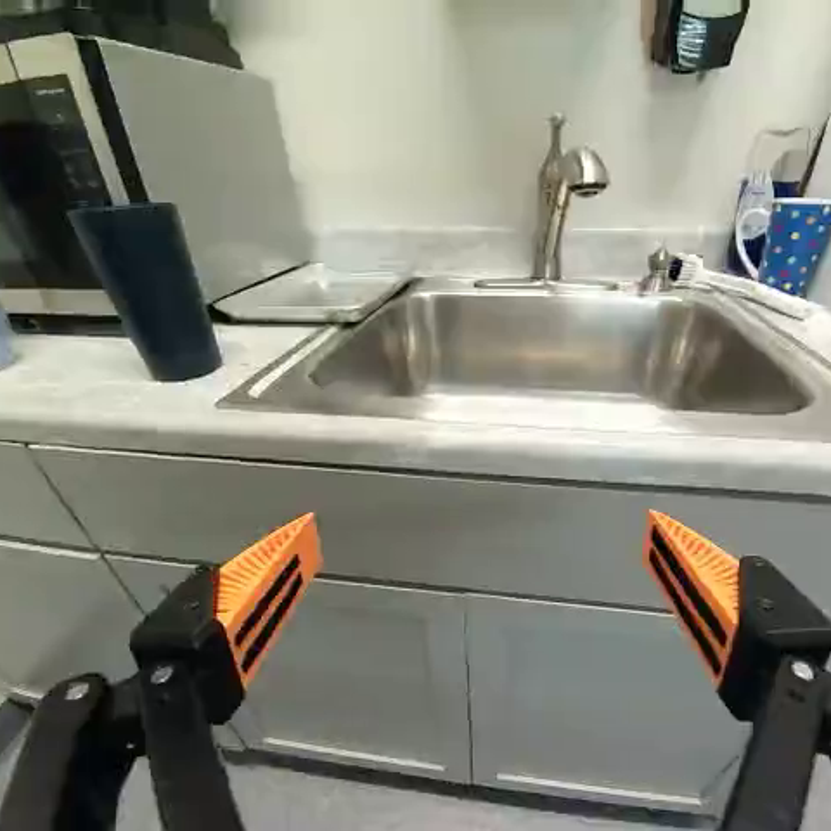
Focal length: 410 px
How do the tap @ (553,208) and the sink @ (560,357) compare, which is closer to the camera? the tap
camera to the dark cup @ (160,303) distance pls 402 millimetres
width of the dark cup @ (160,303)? 81 millimetres
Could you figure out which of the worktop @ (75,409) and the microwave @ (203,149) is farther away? the microwave
